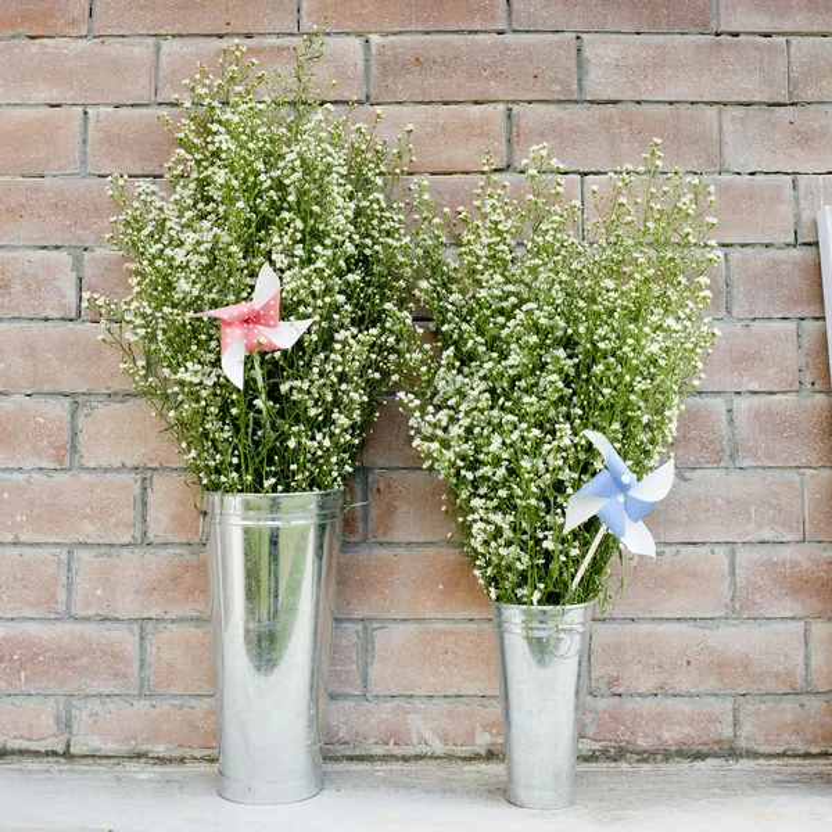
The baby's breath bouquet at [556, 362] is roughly 0.27 m across.
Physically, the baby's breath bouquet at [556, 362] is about 0.47 m in length.
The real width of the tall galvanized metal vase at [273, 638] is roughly 0.12 m.
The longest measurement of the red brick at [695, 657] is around 0.22 m.
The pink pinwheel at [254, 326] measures 0.10 m across.
